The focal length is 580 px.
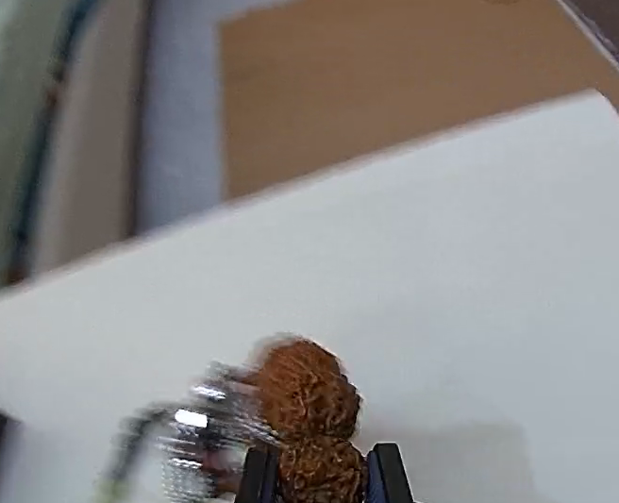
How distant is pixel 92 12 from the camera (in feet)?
2.918

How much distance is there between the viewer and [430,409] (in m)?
0.188

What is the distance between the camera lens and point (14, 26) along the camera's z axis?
2.035 feet

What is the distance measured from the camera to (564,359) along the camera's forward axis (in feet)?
0.593

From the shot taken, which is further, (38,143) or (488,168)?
(38,143)

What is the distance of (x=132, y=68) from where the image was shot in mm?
1031

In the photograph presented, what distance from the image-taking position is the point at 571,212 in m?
0.210

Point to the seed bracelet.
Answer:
(314, 424)

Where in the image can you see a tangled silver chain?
(196, 424)

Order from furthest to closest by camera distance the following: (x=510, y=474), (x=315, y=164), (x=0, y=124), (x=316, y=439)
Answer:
(x=315, y=164) > (x=0, y=124) > (x=510, y=474) > (x=316, y=439)

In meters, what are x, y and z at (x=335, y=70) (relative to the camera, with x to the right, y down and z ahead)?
(0.045, -0.323, 1.001)

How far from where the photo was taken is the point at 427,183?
24.0cm

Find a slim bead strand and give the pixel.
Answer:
(111,499)

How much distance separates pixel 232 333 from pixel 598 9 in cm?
87.7

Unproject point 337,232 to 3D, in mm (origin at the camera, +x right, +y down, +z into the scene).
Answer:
(11, -8, 241)

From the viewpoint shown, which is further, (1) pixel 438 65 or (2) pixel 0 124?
(1) pixel 438 65

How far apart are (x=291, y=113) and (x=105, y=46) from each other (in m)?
0.342

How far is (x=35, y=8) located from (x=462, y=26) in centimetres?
71.1

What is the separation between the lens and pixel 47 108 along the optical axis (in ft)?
2.239

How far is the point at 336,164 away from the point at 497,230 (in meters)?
0.665
